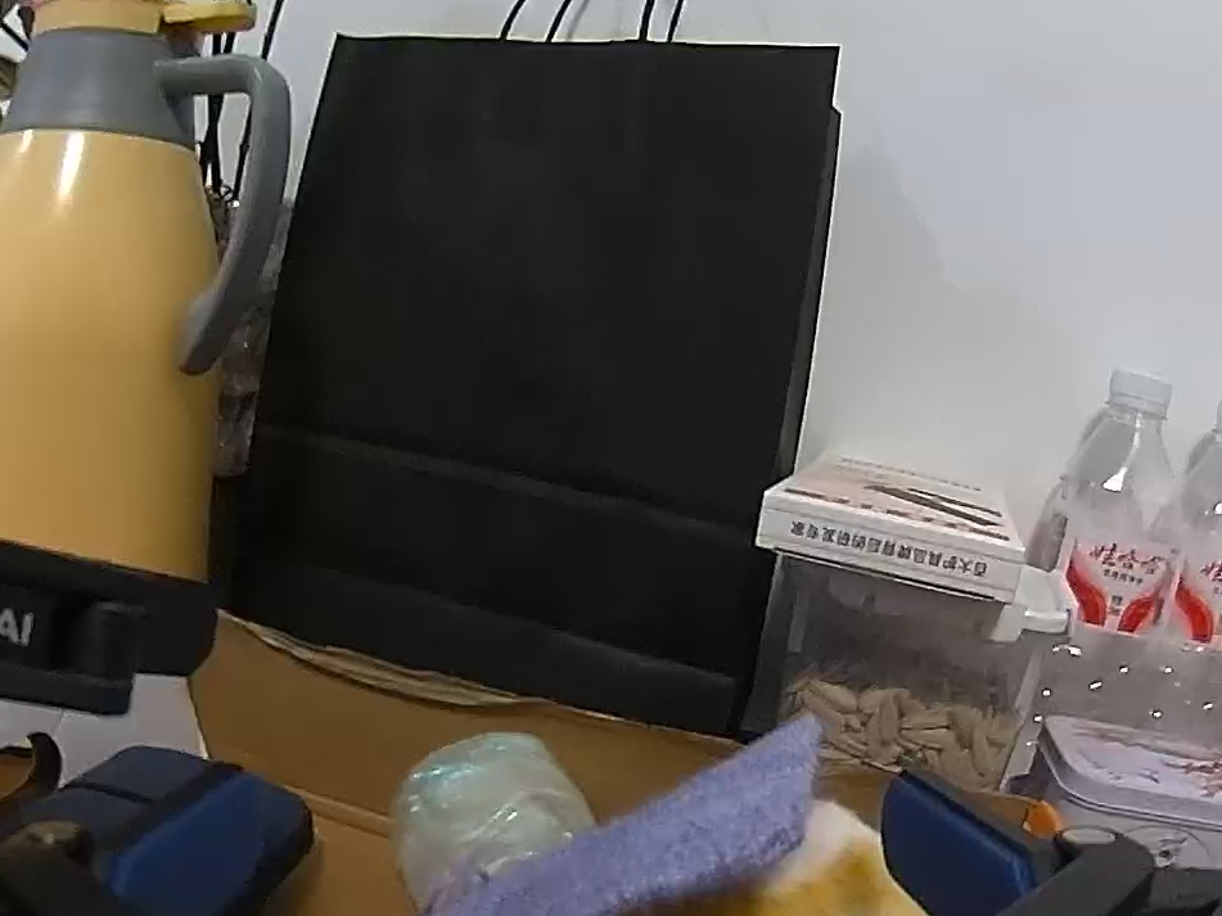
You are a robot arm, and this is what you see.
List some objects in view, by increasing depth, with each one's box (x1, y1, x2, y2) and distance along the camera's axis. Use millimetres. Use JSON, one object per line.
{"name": "clear plastic container", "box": [777, 558, 1068, 789], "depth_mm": 361}
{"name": "clear water bottle", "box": [1033, 370, 1174, 633], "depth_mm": 400}
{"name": "black paper bag", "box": [218, 37, 837, 731], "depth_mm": 405}

